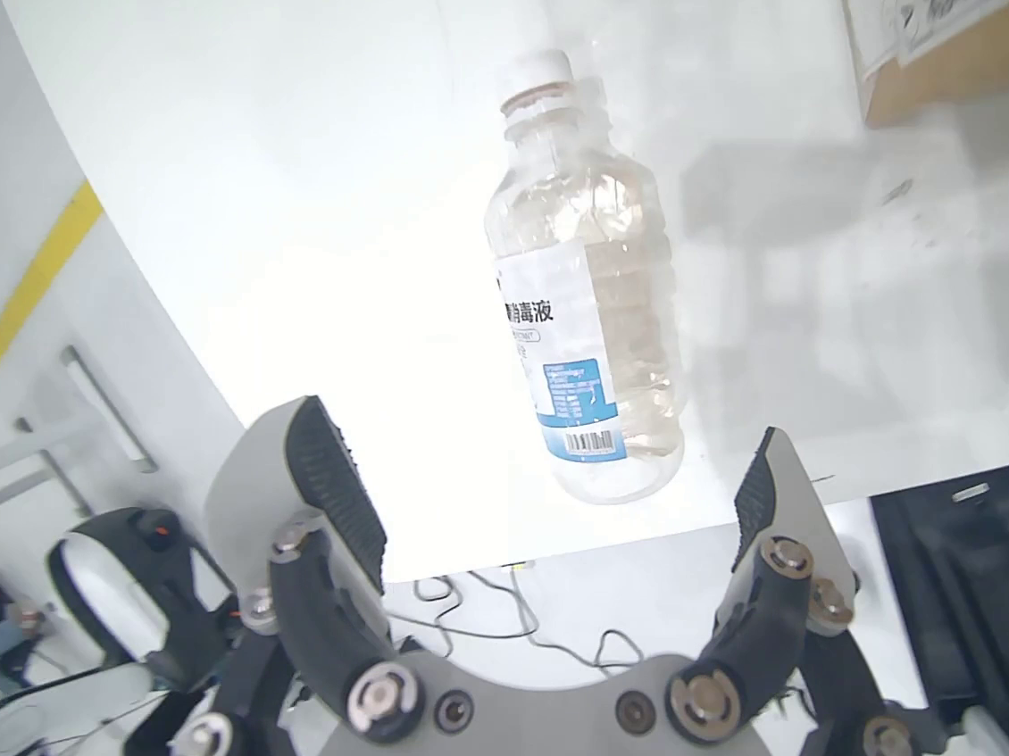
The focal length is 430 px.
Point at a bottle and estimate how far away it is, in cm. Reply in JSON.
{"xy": [588, 293], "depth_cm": 15.6}
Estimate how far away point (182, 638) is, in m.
1.343
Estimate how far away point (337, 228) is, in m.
0.247
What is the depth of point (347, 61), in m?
0.208
